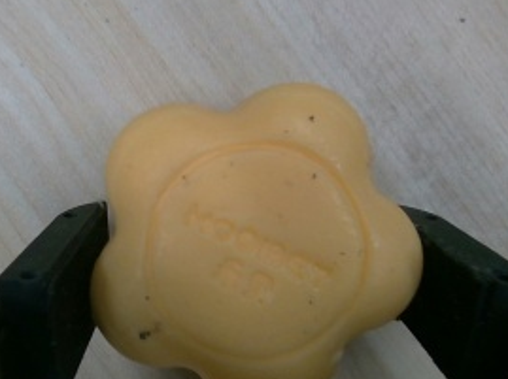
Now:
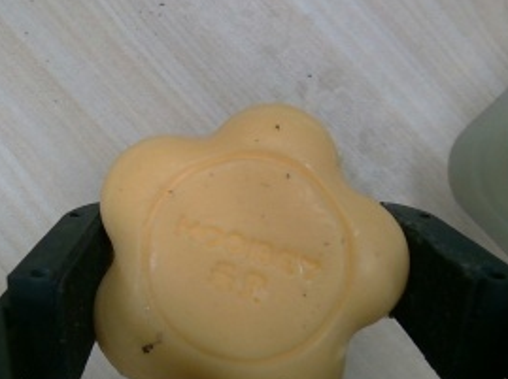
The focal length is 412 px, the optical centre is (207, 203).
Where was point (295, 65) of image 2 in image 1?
[445, 1]
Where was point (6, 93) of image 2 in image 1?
[39, 2]
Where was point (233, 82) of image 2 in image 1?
[355, 17]
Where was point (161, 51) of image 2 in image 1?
out of view
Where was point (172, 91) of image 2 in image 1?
[270, 22]
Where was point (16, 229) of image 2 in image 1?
[43, 191]
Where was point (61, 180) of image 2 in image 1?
[107, 131]
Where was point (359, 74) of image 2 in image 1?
out of view
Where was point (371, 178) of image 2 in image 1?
out of view
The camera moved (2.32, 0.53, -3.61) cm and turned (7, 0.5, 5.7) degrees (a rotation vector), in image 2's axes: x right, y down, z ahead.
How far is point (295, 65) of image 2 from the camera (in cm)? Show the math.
Same point in image 1: (445, 1)
Lens distortion: small
Without the rotation = (445, 1) rotated by (-7, -0.5, -5.7) degrees = (410, 40)
Parallax in x = 410 - 295 = 115 px
Pixels from centre = 410 - 207 = 203 px
Depth = (focal length · move right - pixels from centre · move ahead) / parallax = (412 · 2.32 - 203 · (-3.61)) / 115 = (955.84 - (-732.83)) / 115 = 1688.67 / 115 = 14.7 cm
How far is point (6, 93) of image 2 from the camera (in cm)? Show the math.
Same point in image 1: (39, 2)
Lens distortion: small
Without the rotation = (39, 2) rotated by (-7, -0.5, -5.7) degrees = (27, 77)
Parallax in x = 27 - 6 = 21 px
Pixels from centre = 27 - 207 = -180 px
Depth = (focal length · move right - pixels from centre · move ahead) / parallax = (412 · 2.32 - (-180) · (-3.61)) / 21 = (955.84 - 649.8) / 21 = 306.04 / 21 = 14.6 cm
